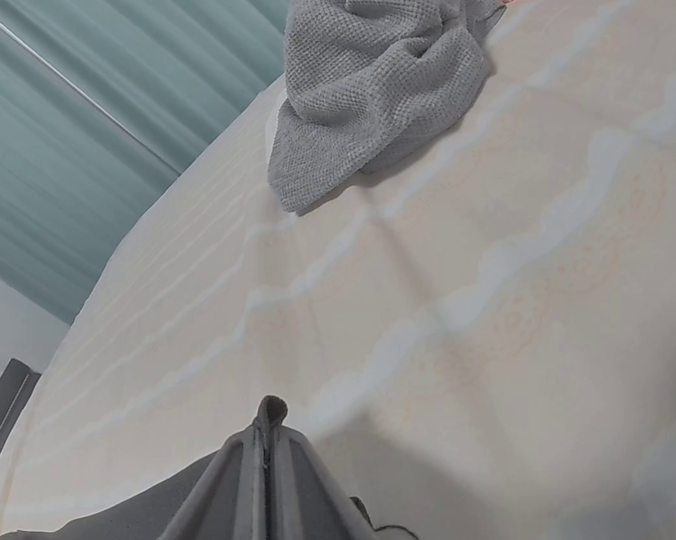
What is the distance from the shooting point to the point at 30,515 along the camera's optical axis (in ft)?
0.73

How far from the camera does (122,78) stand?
110.1cm

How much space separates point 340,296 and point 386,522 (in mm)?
95

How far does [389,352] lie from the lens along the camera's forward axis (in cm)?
12.1

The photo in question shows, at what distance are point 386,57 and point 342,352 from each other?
0.15 m

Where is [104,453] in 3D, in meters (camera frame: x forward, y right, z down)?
(0.207, -0.182, 0.155)

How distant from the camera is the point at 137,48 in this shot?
1.04 meters

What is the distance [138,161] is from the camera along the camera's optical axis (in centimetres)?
134.6

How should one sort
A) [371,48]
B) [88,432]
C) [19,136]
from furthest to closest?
1. [19,136]
2. [88,432]
3. [371,48]

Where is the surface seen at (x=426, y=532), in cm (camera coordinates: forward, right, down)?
(7.6, 2.7, 6.9)

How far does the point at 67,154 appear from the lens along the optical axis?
1.24 meters

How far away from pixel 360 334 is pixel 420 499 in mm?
66

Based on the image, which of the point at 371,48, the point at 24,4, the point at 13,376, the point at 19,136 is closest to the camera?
the point at 371,48

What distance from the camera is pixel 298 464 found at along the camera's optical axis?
0.07 m

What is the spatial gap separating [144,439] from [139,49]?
149.7 centimetres

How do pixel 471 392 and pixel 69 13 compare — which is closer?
pixel 471 392

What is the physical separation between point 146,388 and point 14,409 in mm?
2293

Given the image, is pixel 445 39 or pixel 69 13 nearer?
pixel 445 39

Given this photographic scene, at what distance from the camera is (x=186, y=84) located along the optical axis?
1.19 meters

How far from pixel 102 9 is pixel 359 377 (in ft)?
5.32

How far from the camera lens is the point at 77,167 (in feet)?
4.24

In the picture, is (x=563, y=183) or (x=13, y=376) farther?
(x=13, y=376)

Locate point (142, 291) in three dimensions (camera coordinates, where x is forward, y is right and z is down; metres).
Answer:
(0.429, -0.280, 0.033)
